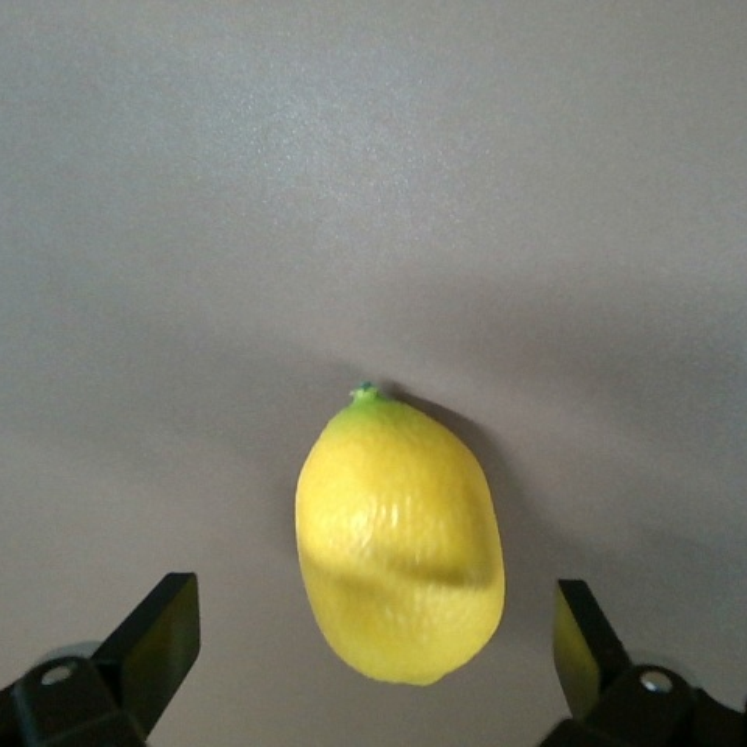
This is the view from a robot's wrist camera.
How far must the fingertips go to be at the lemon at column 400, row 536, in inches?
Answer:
0.9
